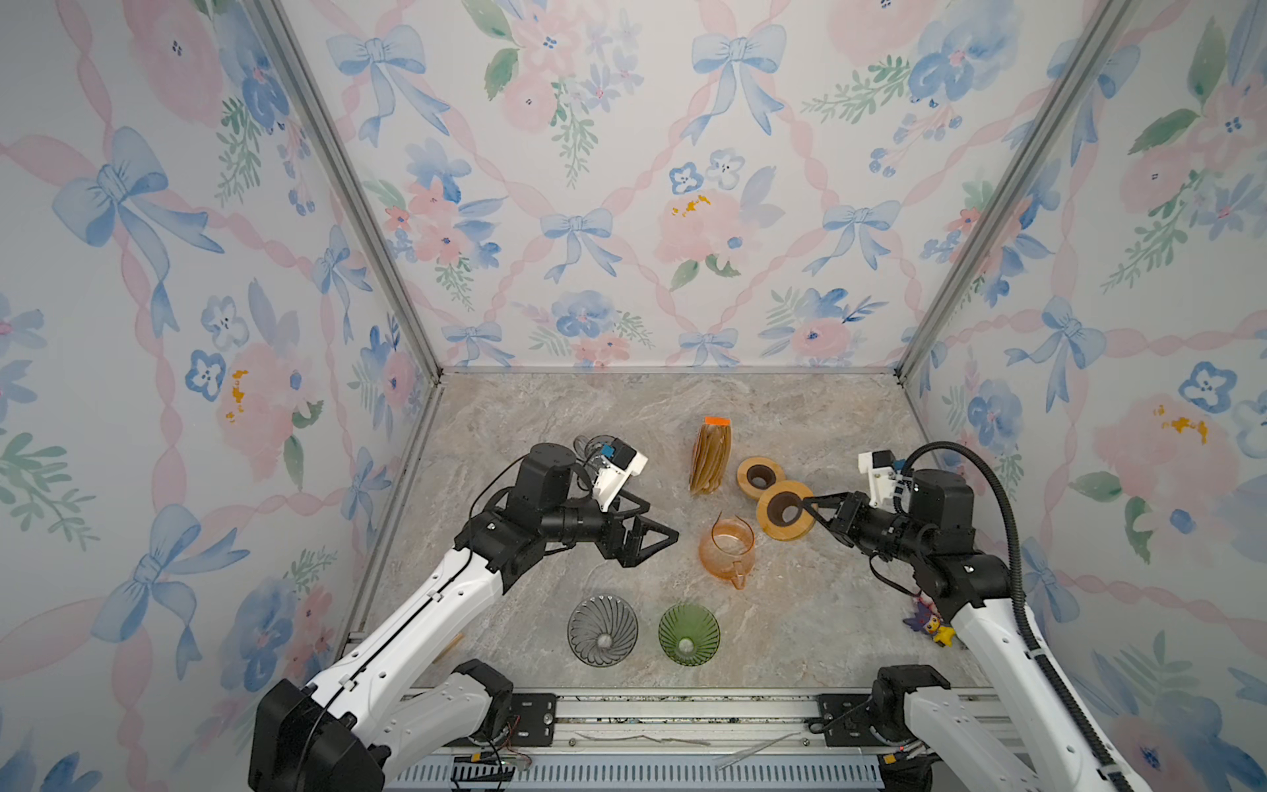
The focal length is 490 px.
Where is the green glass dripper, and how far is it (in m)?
(688, 635), 0.821 m
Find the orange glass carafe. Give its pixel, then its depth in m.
(723, 556), 0.952 m
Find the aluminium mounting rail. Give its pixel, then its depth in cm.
(544, 725), 74.8 cm
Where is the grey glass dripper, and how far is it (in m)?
(604, 630), 0.823 m
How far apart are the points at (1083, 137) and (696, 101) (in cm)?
62.1
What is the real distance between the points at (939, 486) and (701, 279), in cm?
67.6
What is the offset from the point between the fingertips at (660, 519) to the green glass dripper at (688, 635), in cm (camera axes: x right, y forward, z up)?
5.0, 10.7, -21.4
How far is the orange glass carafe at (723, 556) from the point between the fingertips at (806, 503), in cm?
24.1
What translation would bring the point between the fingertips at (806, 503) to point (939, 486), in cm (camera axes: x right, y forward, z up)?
9.5, -18.9, 5.2
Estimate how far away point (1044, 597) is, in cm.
84.2
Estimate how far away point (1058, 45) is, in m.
0.770
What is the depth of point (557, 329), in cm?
119.9
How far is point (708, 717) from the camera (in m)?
0.765
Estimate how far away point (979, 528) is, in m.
1.020
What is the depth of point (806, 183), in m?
0.933
